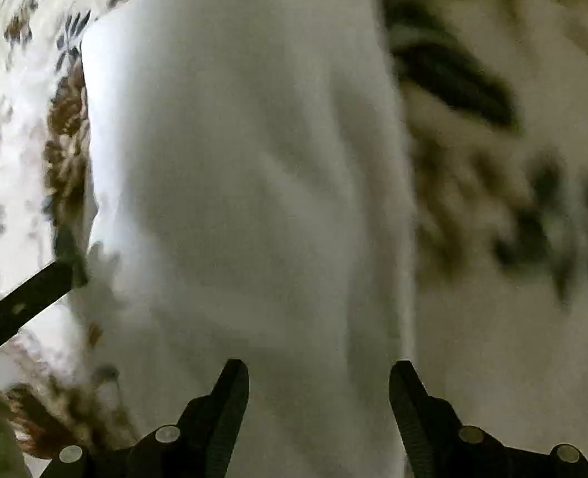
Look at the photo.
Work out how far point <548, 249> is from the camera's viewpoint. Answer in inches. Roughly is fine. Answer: Approximately 5 inches.
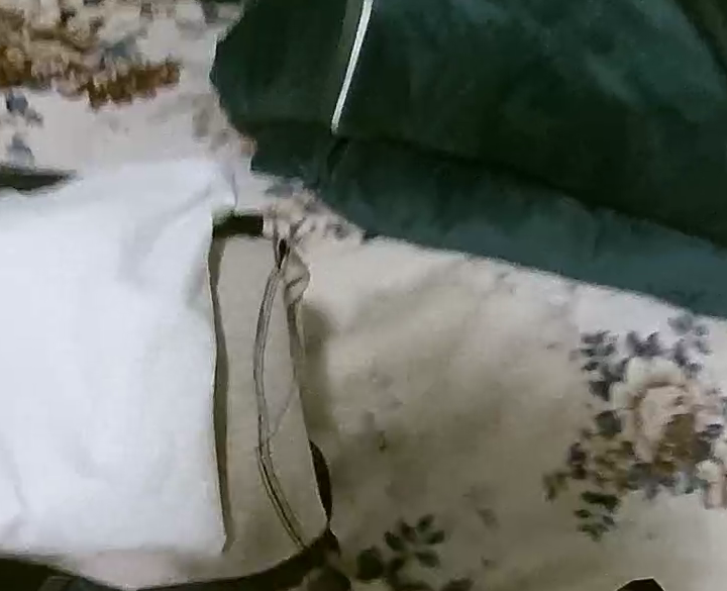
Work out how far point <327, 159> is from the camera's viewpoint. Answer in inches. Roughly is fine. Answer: Approximately 21 inches.
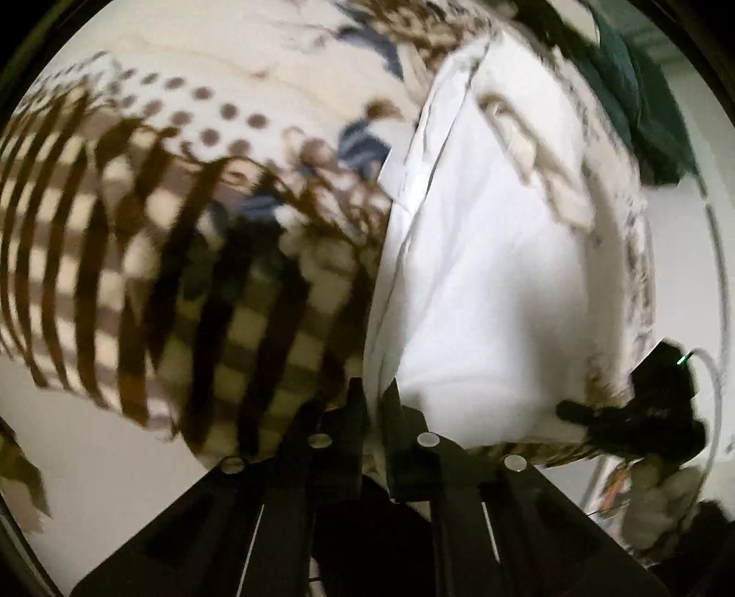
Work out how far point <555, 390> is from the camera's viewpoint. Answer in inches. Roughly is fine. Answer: Approximately 7 inches.
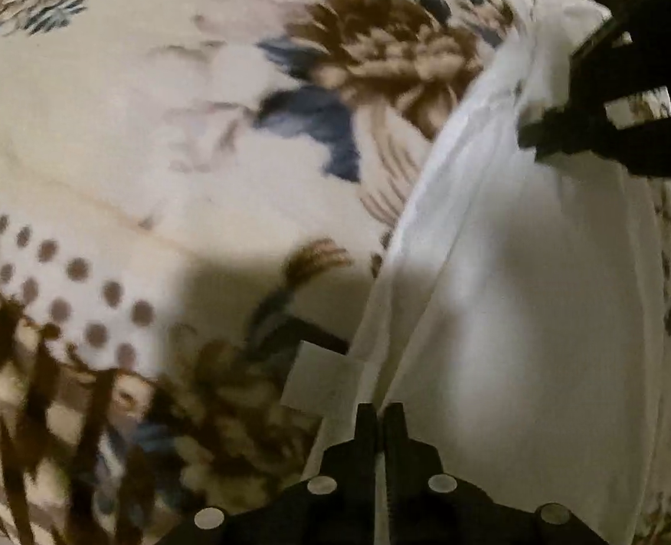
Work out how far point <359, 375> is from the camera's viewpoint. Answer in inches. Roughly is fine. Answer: Approximately 5 inches.
